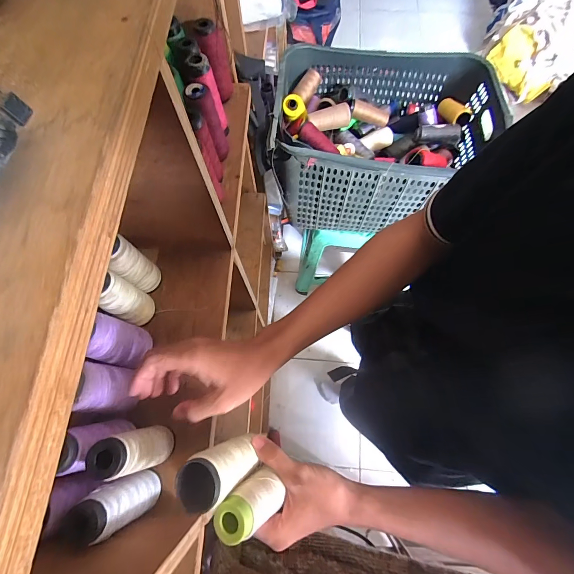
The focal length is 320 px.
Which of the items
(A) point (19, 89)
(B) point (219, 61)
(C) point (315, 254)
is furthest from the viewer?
(C) point (315, 254)

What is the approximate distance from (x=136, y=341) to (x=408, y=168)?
2.118 ft

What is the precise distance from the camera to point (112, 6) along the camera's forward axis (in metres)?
0.19

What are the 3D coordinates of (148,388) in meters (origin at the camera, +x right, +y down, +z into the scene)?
(-0.145, 0.105, 0.328)

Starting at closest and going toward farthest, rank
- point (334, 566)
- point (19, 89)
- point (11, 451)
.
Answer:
point (11, 451), point (19, 89), point (334, 566)

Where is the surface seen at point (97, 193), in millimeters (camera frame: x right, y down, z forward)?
(-90, -44, 150)

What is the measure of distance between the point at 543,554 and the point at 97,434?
16.57 inches

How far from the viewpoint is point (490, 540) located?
297mm

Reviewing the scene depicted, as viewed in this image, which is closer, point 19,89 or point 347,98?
point 19,89

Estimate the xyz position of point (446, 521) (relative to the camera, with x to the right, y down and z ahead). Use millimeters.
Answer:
(157, 230, 310)

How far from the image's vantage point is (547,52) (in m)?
1.57

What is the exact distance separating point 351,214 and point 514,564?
0.75 m

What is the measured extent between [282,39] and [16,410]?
1315 mm

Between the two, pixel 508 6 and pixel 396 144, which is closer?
pixel 396 144

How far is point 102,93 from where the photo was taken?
0.17m

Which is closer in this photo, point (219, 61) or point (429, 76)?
point (219, 61)

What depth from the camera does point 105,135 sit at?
158 mm

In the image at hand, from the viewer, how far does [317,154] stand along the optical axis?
0.71 m

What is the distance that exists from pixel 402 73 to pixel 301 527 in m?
1.05

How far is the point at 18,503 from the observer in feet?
0.37

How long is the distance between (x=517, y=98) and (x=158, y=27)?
218.9 cm

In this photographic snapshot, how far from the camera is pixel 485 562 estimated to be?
0.29 m

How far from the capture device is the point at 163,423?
1.238ft
